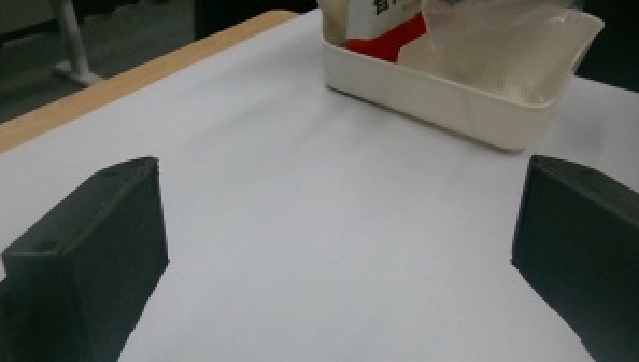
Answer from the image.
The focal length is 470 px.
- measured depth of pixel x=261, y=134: 0.417 m
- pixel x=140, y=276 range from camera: 0.090 m
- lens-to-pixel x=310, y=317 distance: 0.268 m
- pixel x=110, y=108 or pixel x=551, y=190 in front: pixel x=551, y=190
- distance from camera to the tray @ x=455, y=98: 0.411 m
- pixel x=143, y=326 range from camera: 0.253 m
